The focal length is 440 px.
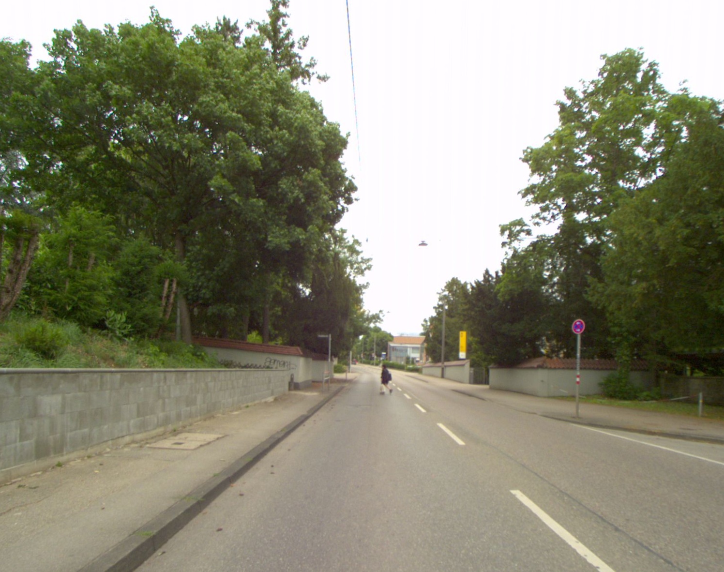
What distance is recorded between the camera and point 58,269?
396 inches

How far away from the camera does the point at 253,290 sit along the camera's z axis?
62.9ft

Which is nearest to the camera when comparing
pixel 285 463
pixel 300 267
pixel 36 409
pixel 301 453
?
pixel 36 409

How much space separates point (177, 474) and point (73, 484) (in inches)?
46.8

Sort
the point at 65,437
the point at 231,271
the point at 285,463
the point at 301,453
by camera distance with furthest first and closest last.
the point at 231,271
the point at 301,453
the point at 285,463
the point at 65,437

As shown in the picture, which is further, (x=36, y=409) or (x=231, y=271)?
(x=231, y=271)

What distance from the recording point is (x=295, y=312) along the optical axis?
27744 mm

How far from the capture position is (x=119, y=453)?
21.6 ft

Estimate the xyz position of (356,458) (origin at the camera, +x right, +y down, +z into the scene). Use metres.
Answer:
(-0.10, 3.02, 7.36)

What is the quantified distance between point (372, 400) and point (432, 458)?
1224 centimetres

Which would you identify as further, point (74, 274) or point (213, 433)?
point (74, 274)

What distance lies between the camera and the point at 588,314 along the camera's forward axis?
83.6ft

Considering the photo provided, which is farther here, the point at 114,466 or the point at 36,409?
the point at 114,466

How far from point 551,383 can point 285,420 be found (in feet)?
50.2

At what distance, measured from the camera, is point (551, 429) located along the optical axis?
10.9 m

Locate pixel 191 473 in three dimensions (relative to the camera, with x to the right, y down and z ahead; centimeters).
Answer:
(-237, 259, 580)

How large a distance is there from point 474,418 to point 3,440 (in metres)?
11.1

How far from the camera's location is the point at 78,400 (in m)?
5.76

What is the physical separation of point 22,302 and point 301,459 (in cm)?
672

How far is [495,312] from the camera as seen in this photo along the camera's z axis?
25215 mm

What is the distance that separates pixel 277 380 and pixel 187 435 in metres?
9.23

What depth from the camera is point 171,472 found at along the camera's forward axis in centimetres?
585

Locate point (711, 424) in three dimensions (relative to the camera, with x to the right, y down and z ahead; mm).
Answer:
(10199, 4000, 12114)
